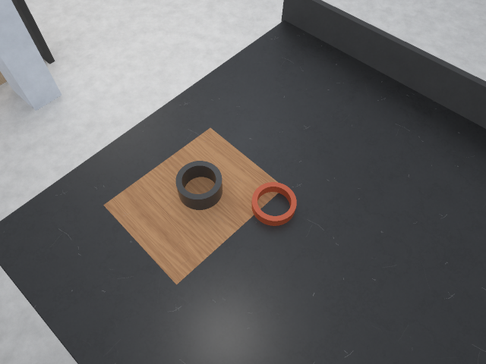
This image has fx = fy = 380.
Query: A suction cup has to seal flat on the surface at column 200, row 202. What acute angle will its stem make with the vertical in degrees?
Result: 89
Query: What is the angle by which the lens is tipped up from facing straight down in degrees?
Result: 32
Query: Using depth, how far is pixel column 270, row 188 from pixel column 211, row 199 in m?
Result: 0.140
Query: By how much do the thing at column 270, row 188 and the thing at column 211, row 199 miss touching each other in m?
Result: 0.072
